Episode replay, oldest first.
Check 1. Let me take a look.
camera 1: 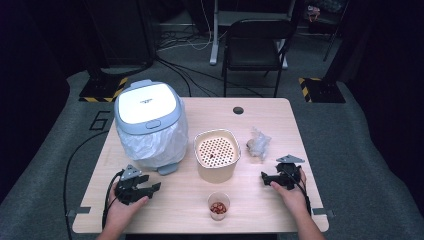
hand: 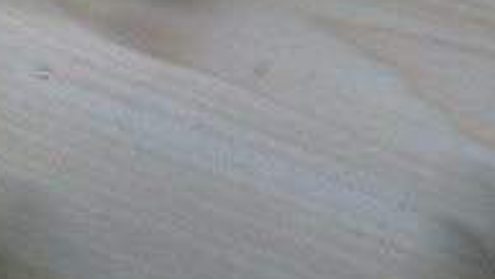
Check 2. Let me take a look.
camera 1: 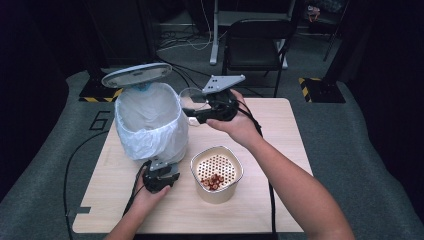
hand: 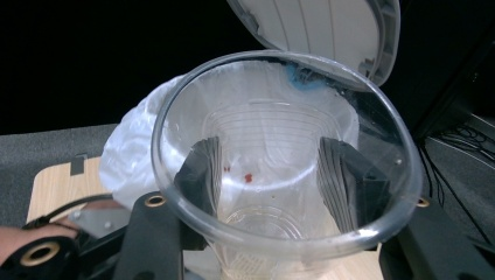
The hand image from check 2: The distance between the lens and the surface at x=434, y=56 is 1.269 meters.
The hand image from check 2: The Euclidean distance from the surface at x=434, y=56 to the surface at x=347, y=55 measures 1.366 meters.
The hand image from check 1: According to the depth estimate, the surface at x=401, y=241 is 0.102 meters from the camera.
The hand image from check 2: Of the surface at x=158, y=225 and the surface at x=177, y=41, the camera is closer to the surface at x=158, y=225.
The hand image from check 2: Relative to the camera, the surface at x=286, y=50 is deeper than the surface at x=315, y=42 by 0.050 meters.
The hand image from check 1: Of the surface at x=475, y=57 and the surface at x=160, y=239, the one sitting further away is the surface at x=475, y=57.
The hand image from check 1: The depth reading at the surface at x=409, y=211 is 0.105 meters.
